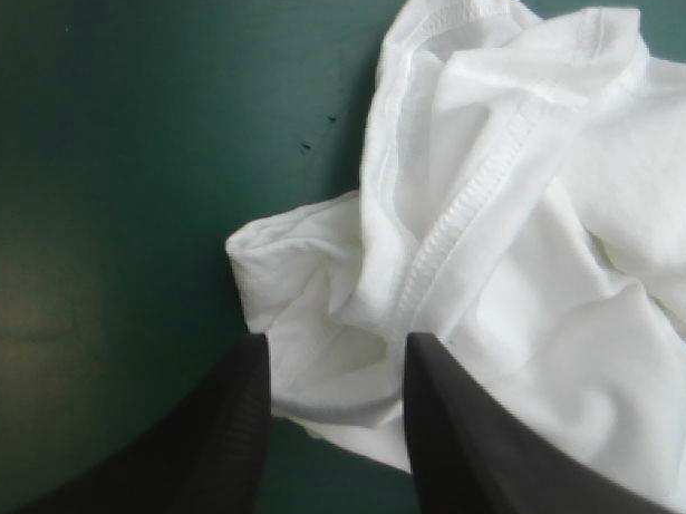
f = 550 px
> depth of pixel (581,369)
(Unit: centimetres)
It's roughly 18.5 centimetres from the lens.
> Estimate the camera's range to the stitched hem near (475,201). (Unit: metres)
About 0.153 metres.
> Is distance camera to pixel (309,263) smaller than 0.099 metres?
no
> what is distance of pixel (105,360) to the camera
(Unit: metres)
Its depth is about 0.187 metres.
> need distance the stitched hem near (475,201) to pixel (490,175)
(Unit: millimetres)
About 9 millimetres apart.
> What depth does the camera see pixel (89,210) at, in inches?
7.2 inches from the camera.
